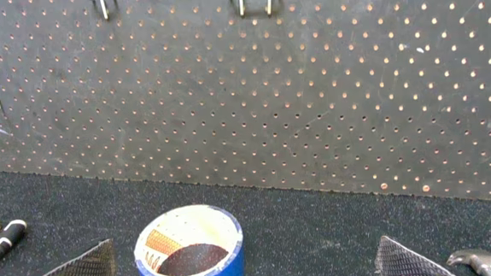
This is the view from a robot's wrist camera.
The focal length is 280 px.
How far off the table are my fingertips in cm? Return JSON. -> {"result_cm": 15.5}
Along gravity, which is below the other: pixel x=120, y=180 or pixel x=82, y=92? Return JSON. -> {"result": "pixel x=120, y=180"}
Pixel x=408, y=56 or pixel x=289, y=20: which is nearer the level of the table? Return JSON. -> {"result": "pixel x=408, y=56"}
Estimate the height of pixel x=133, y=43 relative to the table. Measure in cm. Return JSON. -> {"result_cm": 18.2}
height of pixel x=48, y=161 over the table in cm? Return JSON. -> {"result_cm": 2.4}
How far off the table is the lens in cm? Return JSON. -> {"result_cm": 23.3}
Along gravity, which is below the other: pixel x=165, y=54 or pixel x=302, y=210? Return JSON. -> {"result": "pixel x=302, y=210"}
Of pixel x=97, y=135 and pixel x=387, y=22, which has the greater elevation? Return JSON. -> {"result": "pixel x=387, y=22"}
